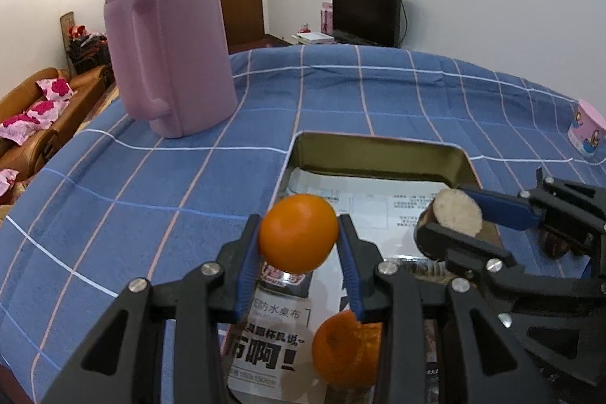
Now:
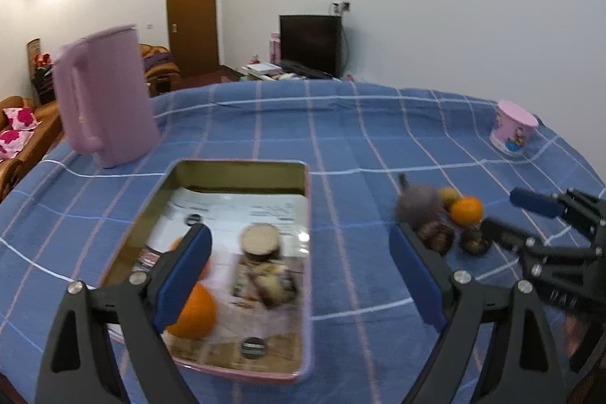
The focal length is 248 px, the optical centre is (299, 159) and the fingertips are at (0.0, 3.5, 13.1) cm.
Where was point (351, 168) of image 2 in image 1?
[476, 153]
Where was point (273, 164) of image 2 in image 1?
[421, 145]
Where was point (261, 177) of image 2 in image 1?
[405, 160]
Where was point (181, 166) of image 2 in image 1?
[304, 140]
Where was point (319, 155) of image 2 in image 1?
[439, 136]
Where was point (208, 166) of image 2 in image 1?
[340, 143]
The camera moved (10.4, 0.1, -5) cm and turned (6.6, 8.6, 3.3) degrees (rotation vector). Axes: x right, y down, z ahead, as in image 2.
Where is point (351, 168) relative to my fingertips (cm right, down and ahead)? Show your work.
Same point in image 1: (476, 153)
Lens distortion: too large to triangulate
Depth by eye: about 32.6 cm
Right of the camera: about 7.0 cm
Down from the camera: about 1.2 cm
From the fingertips = (right, down, depth) - fingertips = (7.0, 1.2, 32.6) - (0.0, 3.5, 13.1) = (7.0, -2.3, 19.5) cm
Would the fingertips close on that exact spot? no
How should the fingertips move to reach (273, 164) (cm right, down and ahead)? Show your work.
Same point in image 1: (421, 145)
Lens distortion: too large to triangulate
Depth by eye: about 25.4 cm
Right of the camera = (x - centre x) * depth / focal length = (273 - 299) * 25.4 / 248 = -2.7 cm
Down from the camera = (y - centre y) * depth / focal length = (164 - 159) * 25.4 / 248 = 0.5 cm
From the fingertips = (right, down, depth) - fingertips = (-2.7, 0.5, 25.4) - (0.0, 3.5, 13.1) = (-2.7, -3.0, 12.3) cm
Would the fingertips close on that exact spot? no
